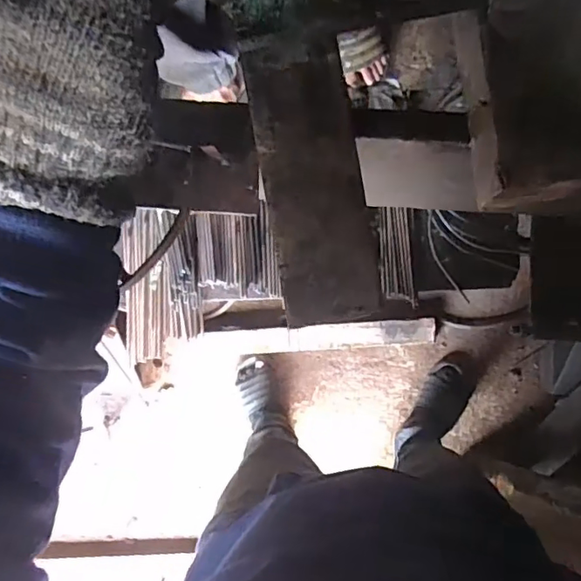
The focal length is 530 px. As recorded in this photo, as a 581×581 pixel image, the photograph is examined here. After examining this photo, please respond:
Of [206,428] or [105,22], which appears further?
[206,428]

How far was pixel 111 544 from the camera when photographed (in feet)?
4.259

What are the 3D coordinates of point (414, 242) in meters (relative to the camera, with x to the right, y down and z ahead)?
(0.198, -0.076, 0.841)

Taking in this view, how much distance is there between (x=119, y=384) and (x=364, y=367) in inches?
23.25

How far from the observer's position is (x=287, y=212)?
0.265 m

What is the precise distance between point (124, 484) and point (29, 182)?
1238 millimetres

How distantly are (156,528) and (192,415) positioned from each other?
287 mm

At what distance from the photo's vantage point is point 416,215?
83.6 centimetres

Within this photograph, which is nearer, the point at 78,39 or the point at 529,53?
the point at 78,39

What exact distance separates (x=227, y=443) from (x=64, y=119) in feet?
3.982

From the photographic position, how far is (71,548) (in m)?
1.300

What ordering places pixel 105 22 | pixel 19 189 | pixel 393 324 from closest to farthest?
1. pixel 105 22
2. pixel 19 189
3. pixel 393 324

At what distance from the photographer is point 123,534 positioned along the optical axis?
1.293m

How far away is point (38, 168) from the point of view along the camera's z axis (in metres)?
0.220

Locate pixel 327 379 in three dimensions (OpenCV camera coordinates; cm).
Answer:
(8.9, 21.2, 124.5)

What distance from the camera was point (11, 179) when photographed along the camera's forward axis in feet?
0.721

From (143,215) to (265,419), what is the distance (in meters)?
0.511

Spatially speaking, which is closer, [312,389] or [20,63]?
[20,63]

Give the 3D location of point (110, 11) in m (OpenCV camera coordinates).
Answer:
(-0.061, -0.095, 0.193)

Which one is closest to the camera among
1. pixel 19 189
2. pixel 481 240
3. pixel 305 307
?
pixel 19 189

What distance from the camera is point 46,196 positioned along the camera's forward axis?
0.222 m

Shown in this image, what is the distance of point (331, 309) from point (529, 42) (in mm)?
148

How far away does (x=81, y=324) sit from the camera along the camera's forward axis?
26.0 centimetres
